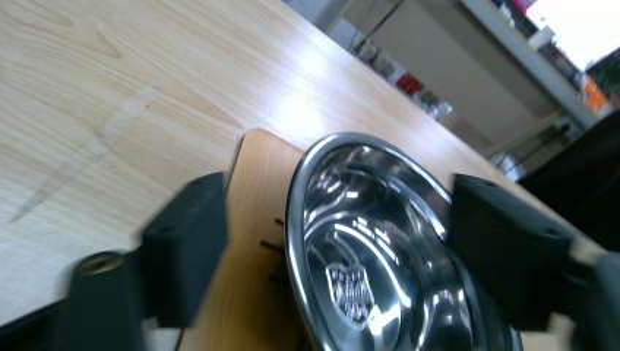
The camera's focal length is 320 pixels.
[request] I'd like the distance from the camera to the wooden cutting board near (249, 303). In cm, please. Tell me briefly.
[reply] 13.3 centimetres or so.
